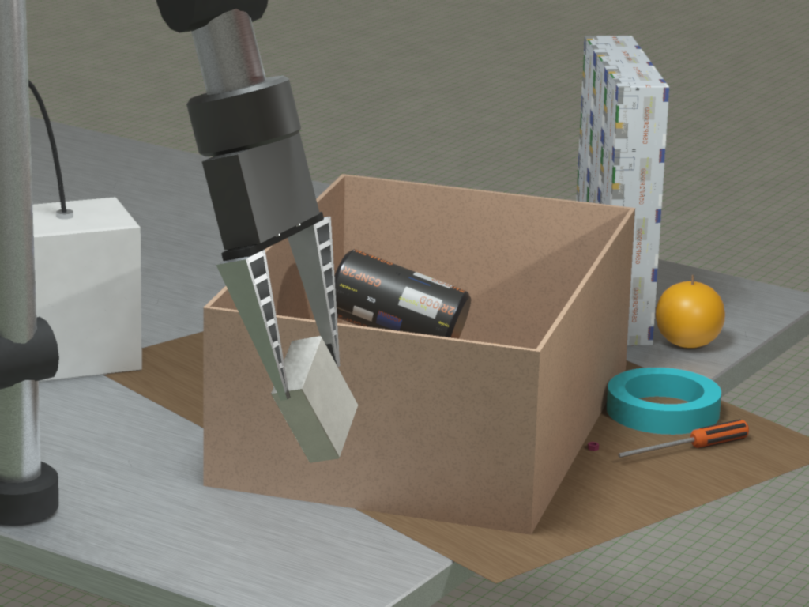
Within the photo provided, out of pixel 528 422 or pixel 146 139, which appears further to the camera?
pixel 146 139

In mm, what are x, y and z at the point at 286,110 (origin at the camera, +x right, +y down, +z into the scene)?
(-80, -131, 1776)

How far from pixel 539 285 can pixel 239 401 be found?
1.420 ft

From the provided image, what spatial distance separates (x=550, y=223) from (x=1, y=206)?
0.636 m

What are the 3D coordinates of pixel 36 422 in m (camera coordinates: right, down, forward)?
(-0.314, 0.102, 2.234)

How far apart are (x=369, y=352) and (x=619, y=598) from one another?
155.7 cm

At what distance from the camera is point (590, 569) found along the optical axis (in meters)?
3.792

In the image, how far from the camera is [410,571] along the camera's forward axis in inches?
85.76

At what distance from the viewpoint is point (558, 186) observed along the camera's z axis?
5453 mm

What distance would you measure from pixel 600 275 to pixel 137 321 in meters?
0.465

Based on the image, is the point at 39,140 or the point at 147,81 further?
the point at 147,81

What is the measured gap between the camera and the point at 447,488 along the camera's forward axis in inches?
88.87

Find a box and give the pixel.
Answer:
[626,156]

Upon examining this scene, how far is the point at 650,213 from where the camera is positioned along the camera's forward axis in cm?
262.0

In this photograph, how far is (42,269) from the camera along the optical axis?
2.498 m

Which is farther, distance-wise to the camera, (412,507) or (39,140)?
(39,140)

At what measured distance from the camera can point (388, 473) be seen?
2.269 metres

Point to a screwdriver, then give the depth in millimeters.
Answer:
[704,437], 2423 millimeters

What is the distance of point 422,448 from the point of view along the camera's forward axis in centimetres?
225.1
